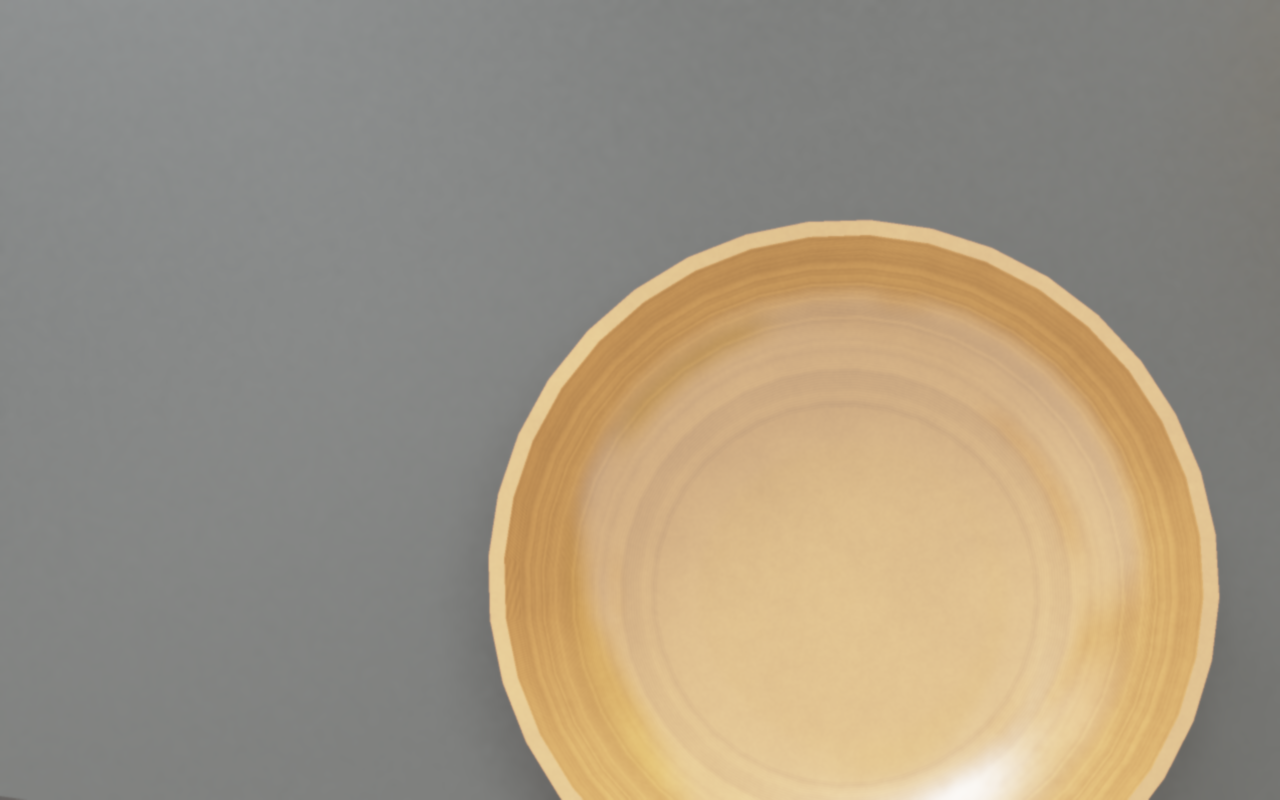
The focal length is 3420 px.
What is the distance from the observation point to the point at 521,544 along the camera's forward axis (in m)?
0.681

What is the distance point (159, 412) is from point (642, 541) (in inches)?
4.12

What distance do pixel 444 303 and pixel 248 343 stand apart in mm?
42

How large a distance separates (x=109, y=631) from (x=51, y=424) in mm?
45

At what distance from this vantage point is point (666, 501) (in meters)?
0.704

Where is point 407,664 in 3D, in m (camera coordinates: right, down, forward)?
(-0.048, 0.054, 0.704)

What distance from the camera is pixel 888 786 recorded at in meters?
0.694

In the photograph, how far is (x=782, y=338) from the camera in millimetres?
702

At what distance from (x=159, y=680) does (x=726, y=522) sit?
12.1cm

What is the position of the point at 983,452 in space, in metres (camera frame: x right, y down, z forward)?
(0.071, 0.011, 0.705)

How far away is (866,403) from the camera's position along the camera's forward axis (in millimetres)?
708

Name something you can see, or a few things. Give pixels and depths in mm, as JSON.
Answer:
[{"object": "bowl", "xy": [853, 536], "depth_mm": 703}]

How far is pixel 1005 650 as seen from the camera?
0.700 metres

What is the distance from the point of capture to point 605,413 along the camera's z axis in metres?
0.693

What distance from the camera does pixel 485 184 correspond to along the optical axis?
72.0 cm
